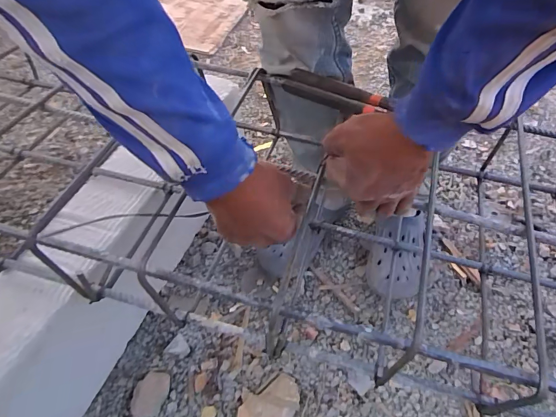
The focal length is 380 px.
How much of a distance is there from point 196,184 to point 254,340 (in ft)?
1.291

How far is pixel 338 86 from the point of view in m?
0.482

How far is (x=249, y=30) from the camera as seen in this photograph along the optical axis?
1.265m

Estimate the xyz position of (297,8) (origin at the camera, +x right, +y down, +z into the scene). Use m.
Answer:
(0.024, -0.238, 0.445)

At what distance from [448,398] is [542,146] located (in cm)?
70.1

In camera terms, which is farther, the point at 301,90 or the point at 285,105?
the point at 285,105

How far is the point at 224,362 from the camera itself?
0.603 metres

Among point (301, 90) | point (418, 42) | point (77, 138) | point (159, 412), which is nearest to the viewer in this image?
point (418, 42)

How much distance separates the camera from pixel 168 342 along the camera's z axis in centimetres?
62.6

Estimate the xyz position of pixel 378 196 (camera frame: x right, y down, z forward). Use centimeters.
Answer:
(9.4, -1.2, 34.5)

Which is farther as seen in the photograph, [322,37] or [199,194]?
[322,37]

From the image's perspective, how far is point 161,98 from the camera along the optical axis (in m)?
0.265

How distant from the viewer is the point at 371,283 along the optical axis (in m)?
0.649

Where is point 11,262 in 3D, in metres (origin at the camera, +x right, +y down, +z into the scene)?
(-0.313, 0.064, 0.483)

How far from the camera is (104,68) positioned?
242mm

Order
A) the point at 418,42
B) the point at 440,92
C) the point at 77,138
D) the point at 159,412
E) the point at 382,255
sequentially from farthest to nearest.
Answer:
the point at 77,138 > the point at 382,255 > the point at 159,412 > the point at 418,42 > the point at 440,92

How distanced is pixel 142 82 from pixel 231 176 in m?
0.093

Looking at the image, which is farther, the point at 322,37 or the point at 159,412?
the point at 159,412

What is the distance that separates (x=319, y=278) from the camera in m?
0.686

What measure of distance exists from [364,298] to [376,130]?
0.427 meters

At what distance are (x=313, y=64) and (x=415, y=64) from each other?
0.133 meters

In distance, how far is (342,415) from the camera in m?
0.548

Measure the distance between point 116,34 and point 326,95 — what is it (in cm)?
29.6
